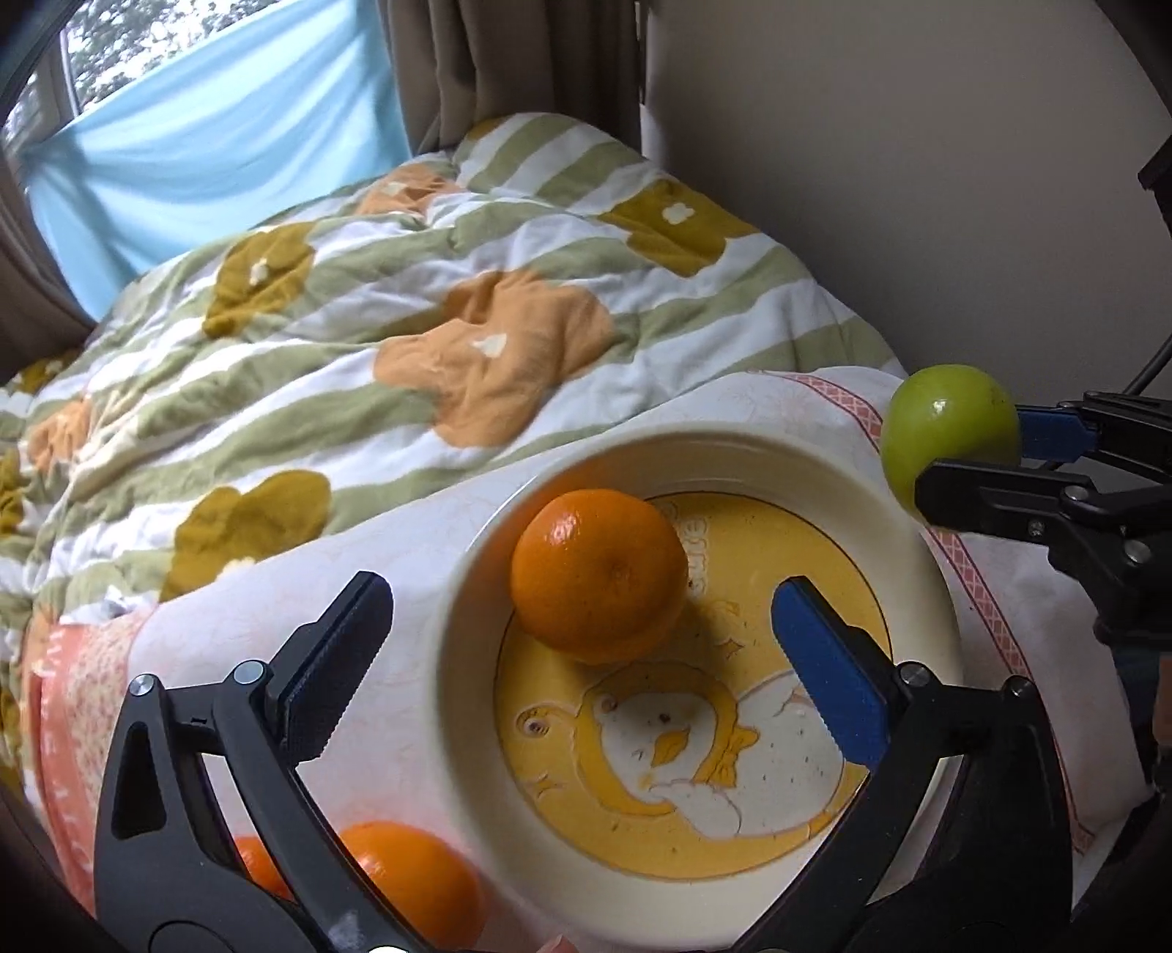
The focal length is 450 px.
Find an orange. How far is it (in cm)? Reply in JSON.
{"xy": [599, 575], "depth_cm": 12.6}
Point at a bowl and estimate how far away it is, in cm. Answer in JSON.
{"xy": [469, 585], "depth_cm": 14.3}
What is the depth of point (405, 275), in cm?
53.4
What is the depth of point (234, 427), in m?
0.44
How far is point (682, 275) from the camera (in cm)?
56.7
